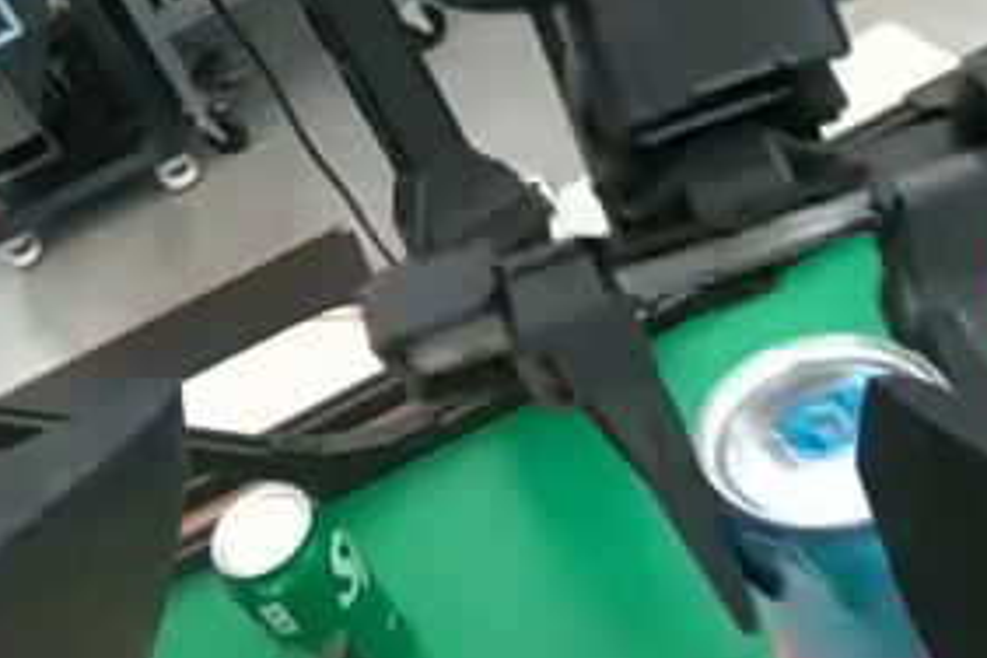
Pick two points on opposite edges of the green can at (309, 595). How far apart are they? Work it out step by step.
Actual size ≈ 5.6 cm
Endpoints: (270, 632), (355, 553)
Size in the image = sqrt((355 - 270)^2 + (632 - 553)^2) = 116 px
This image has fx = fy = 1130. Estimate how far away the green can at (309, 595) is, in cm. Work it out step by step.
Distance = focal length * actual size / size in the image = 1130 * 5.6 / 116 = 54.6 cm
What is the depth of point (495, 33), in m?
2.798
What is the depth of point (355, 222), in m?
2.463
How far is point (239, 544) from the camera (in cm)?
55.9
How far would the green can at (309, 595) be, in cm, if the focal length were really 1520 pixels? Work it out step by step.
Distance = focal length * actual size / size in the image = 1520 * 5.6 / 116 = 73.4 cm
